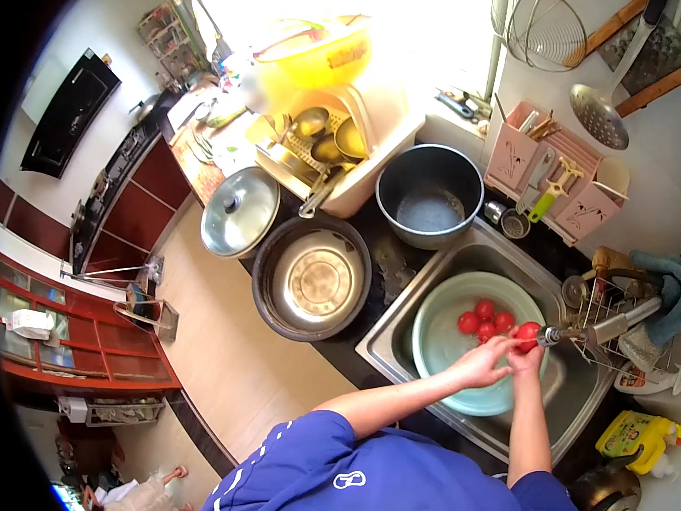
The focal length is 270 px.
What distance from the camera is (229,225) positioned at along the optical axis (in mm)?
775

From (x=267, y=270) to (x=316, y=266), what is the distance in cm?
12.4

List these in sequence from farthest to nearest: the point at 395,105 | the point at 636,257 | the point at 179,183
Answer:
the point at 179,183 → the point at 395,105 → the point at 636,257

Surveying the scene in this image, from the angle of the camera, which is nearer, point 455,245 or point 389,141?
point 389,141

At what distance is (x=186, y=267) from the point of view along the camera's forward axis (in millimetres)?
1968

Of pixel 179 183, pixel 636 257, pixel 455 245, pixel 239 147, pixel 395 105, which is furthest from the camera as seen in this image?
pixel 179 183

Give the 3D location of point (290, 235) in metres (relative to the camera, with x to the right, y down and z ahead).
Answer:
(-0.123, -0.049, 0.660)

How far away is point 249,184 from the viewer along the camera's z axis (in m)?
0.72

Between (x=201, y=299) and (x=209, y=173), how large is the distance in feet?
4.13

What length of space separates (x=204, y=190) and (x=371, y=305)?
0.74 meters

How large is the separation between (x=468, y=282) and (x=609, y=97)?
60.9 centimetres

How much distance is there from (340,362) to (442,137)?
2.256 feet

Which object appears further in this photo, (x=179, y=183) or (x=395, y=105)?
(x=179, y=183)

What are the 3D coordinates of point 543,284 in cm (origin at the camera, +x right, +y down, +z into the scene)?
(50.5, 7.4, 54.0)

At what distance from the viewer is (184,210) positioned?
6.540 feet

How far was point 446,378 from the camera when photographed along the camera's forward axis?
350mm

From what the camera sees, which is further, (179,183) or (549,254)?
(179,183)

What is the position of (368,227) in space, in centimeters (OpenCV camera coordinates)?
(7.3, -7.4, 71.2)

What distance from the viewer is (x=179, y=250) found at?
6.792 feet

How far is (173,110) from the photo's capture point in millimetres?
1317

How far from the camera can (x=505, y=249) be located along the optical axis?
1.921 feet

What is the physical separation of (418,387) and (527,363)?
0.859 ft

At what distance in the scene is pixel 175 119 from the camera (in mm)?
1251
